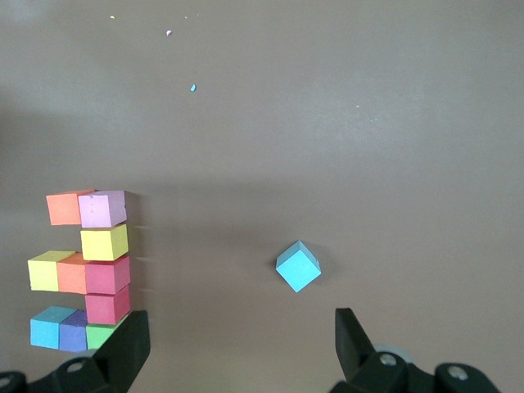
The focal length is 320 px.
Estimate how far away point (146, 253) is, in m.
0.66
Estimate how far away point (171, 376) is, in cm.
69.8
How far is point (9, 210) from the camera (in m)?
0.68
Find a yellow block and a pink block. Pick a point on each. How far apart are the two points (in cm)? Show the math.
Yellow block: pixel (102, 243), depth ≈ 60.0 cm
Pink block: pixel (106, 309), depth ≈ 62.2 cm
Difference across the image ≈ 13.3 cm
Depth difference = 62.2 − 60.0 = 2.2 cm
Distance = √(difference across the image² + depth difference²) = √(13.3² + 2.2²) = 13.5 cm
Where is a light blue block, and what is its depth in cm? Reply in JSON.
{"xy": [46, 322], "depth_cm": 64.4}
